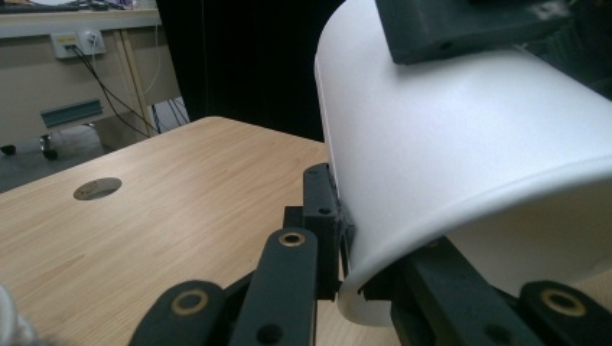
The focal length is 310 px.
1. Of the cup near 468,130 and the point at 360,103, which one is farther from the camera? Reply in plain English.
My answer is the point at 360,103.
2. Please compute the straight-line distance between the point at 306,19 and the cup near 468,130. Measure in mm. No need to be exact. Reply in plain English.
Somewhere around 1109 mm.
3. Please compute the straight-line distance between the point at 98,205 and the point at 521,313. Measure in mm. No need to be exact. Reply in plain English.
About 381 mm.
